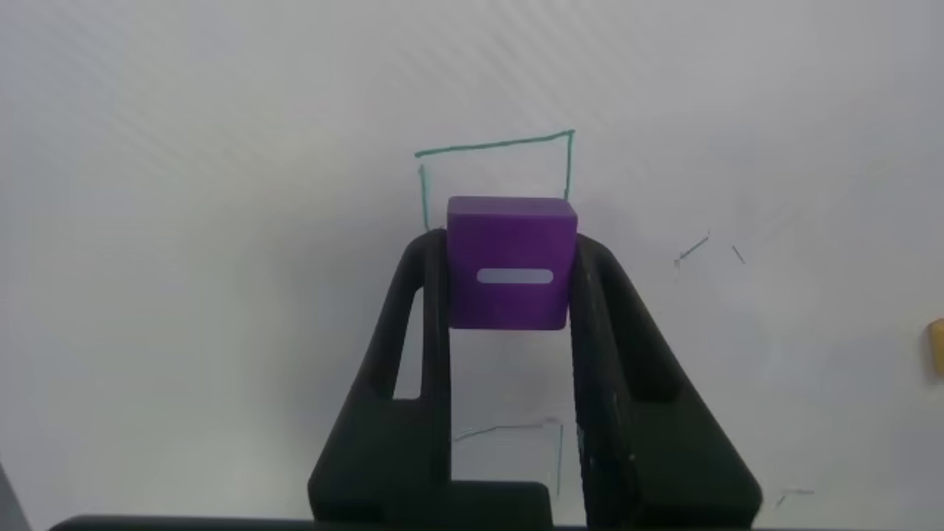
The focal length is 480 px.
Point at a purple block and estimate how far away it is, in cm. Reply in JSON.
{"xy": [509, 233], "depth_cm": 10.8}
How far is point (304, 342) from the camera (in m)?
0.165
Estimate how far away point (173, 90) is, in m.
0.128
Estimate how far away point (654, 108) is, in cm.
14.0
